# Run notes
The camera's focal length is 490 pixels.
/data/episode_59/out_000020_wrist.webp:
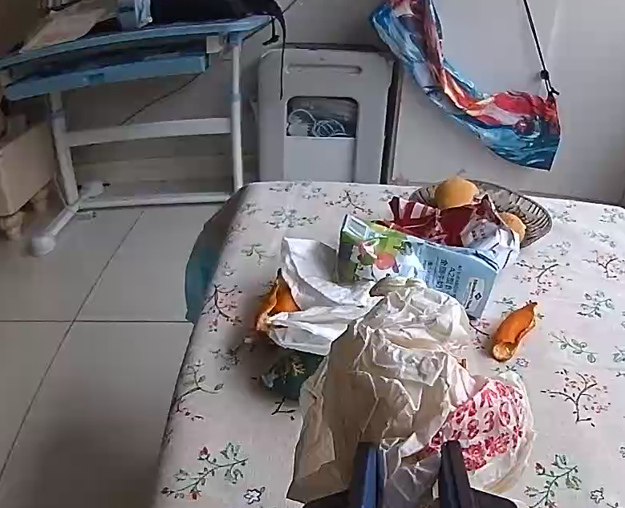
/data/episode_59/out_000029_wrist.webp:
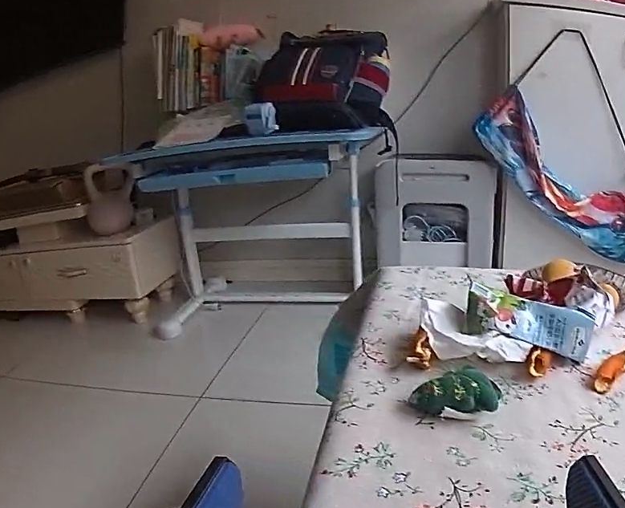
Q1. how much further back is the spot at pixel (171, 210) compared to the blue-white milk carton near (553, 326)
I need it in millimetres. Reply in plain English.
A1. It's 1340 millimeters farther away.

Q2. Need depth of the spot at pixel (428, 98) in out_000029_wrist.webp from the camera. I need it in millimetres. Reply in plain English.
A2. The depth is 1566 millimeters.

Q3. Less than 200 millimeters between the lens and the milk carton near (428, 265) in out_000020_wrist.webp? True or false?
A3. False.

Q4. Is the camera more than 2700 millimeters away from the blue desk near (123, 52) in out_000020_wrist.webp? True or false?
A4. False.

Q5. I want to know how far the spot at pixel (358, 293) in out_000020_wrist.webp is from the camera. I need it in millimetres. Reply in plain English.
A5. 351 millimeters, roughly.

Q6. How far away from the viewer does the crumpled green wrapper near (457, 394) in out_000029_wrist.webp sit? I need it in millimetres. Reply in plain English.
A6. The crumpled green wrapper near (457, 394) in out_000029_wrist.webp sits about 345 millimeters away.

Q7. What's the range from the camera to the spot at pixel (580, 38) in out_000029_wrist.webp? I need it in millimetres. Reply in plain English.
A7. Somewhere near 1181 millimeters.

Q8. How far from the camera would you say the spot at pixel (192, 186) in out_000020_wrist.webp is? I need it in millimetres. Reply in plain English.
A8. About 1598 millimeters from the camera.

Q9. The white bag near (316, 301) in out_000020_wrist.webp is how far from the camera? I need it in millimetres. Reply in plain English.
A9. 357 millimeters.

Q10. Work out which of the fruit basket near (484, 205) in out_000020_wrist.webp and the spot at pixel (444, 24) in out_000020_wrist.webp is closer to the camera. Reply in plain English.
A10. The fruit basket near (484, 205) in out_000020_wrist.webp.

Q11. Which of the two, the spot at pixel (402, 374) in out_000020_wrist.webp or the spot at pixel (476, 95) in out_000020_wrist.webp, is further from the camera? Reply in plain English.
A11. It's the spot at pixel (476, 95) in out_000020_wrist.webp.

